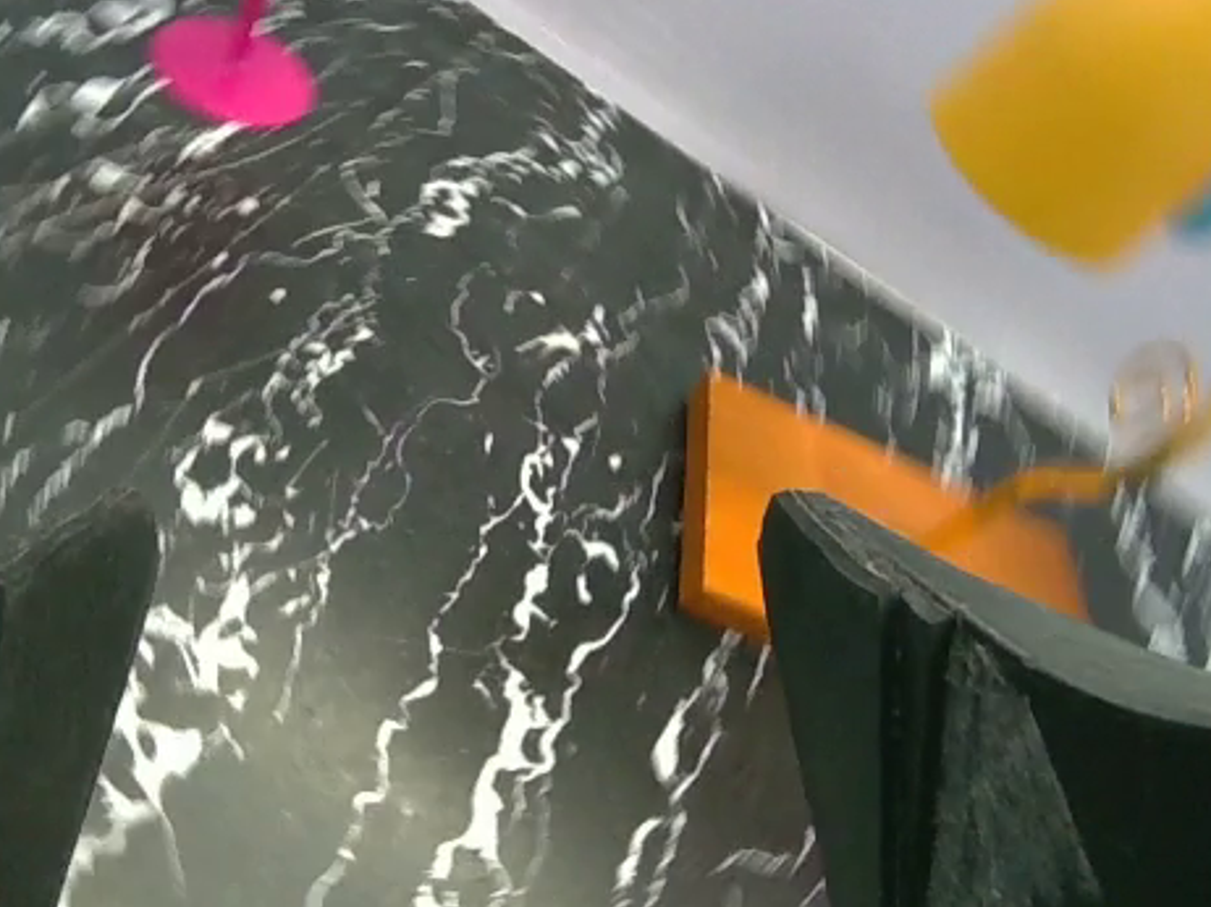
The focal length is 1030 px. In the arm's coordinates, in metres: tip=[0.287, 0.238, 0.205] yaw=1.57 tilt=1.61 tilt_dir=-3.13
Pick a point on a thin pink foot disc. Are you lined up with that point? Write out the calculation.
Thin pink foot disc: pixel (263, 93)
Where the gripper would land if lowered straight down: (219, 884)
Error right in the image: about -0.039 m (measured parallel to the ground, though from here the point appears right of the landing spot)
Error up in the image: about 0.339 m
Image right, in the arm's axes = (cos(yaw), sin(yaw)) = (cos(1.57), sin(1.57)) = (0.001, 1.000)
Image up, in the arm's axes = (-sin(yaw), cos(yaw)) = (-1.000, 0.001)
Move = error right * image right + error up * image up = -0.039 * (0.001, 1.000) + 0.339 * (-1.000, 0.001) = (-0.339, -0.039) m
Target = tip + move = (0.287, 0.238) + (-0.339, -0.039) = (-0.052, 0.199) m
Length of the move = sqrt((-0.339)^2 + (-0.039)^2) = 0.341 m
Lined up (within 0.02 m)? 0.341 >= 0.02, so no
